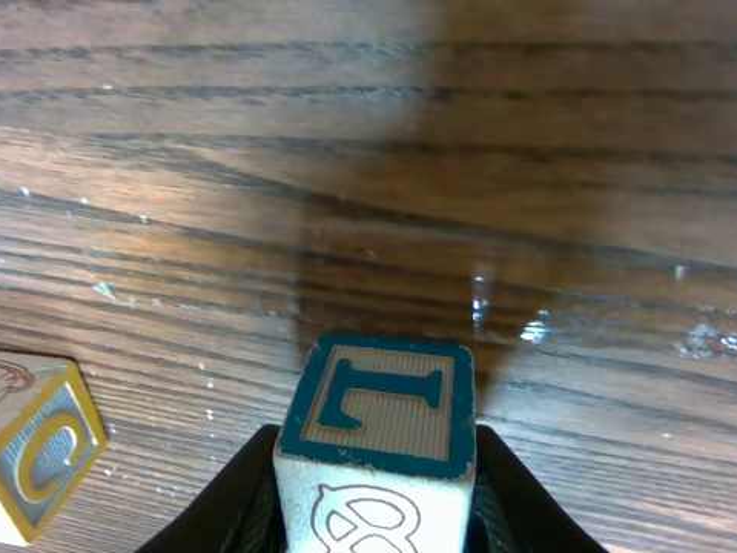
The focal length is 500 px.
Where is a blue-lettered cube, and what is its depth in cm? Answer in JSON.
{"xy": [376, 446], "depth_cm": 7.4}
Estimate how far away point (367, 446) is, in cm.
7.4
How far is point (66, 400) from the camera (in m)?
0.115
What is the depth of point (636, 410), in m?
0.094
